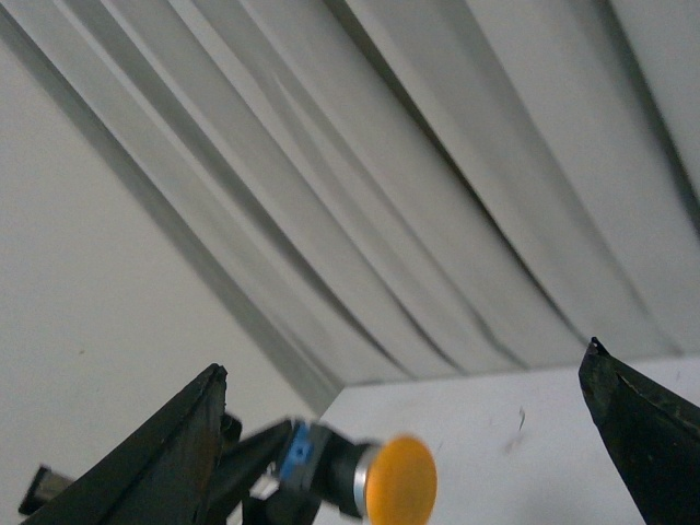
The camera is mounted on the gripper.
In the gripper's forward direction, the gap from the tips to the yellow cap at pixel x=401, y=475 measures 3 centimeters.
Aligning the TCP with the yellow cap at pixel x=401, y=475 requires a shift to the right.
